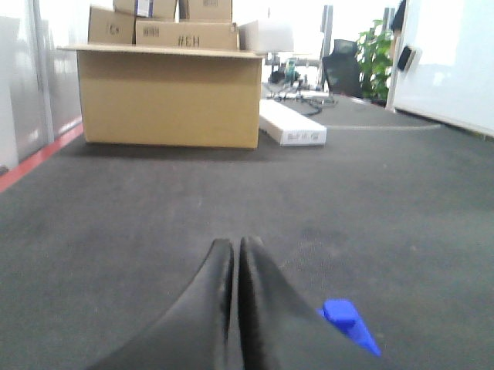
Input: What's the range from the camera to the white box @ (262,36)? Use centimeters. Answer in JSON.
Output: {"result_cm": 88.6}
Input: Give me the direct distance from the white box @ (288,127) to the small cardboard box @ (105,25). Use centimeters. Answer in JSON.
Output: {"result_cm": 54.2}
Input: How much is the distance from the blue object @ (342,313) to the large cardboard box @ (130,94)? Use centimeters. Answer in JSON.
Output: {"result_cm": 81.8}
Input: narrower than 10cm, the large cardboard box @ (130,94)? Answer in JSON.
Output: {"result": false}
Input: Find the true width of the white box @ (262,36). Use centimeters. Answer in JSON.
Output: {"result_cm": 7.1}
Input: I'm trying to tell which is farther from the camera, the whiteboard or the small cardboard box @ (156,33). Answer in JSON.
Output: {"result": "whiteboard"}
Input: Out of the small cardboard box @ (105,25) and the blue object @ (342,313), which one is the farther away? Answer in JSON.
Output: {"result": "small cardboard box"}
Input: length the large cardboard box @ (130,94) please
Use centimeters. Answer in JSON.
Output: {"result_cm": 44.0}
